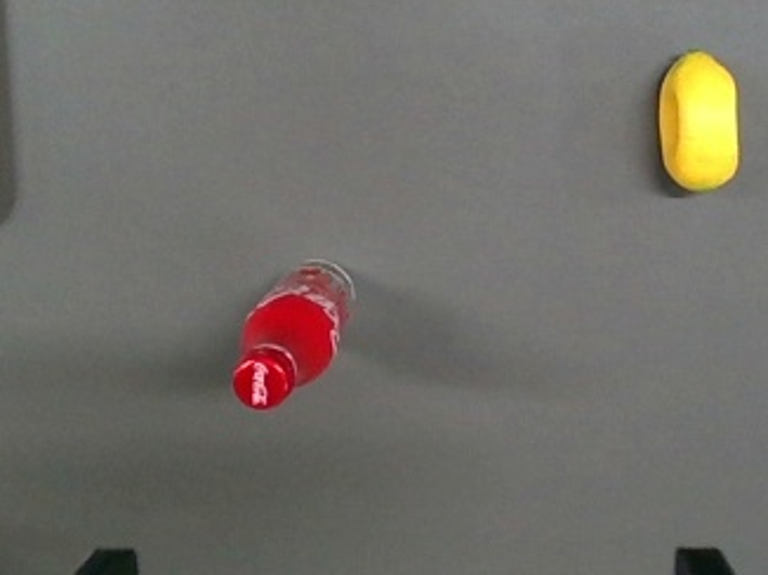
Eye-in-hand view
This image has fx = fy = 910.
1. To check whether a tray fits between them, you run a ruler from the yellow lemon toward the red bottle at (290, 340). Which way in the picture does it point, left or right?
left
2. If your gaze crosses the photo side to side and lands on the red bottle at (290, 340) later than the yellow lemon, which edge is it heading toward, right or left?
left
